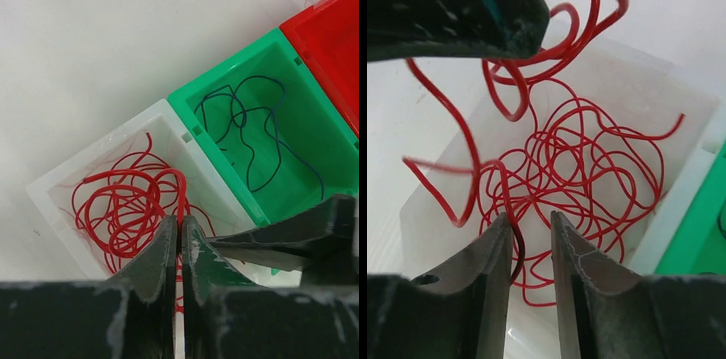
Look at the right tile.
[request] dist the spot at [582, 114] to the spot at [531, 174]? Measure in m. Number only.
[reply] 0.059
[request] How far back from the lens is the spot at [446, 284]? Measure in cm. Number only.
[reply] 6.8
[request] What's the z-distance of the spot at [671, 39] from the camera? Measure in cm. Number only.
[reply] 26.5
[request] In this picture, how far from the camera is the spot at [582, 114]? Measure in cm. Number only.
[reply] 24.3
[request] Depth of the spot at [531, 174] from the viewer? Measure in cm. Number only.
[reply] 23.7
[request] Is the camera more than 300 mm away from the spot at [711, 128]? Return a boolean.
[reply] False
